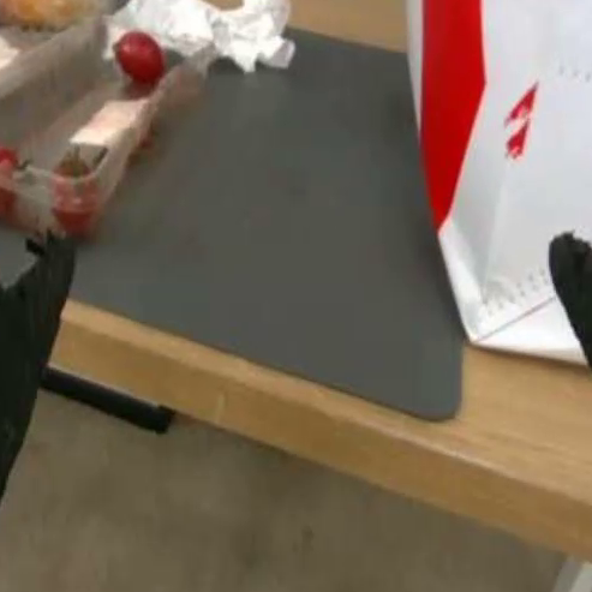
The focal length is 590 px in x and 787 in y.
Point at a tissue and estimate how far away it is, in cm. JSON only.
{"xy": [245, 34], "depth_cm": 49.5}
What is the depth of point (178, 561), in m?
1.03
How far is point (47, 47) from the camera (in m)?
0.38
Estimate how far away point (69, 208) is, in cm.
27.7
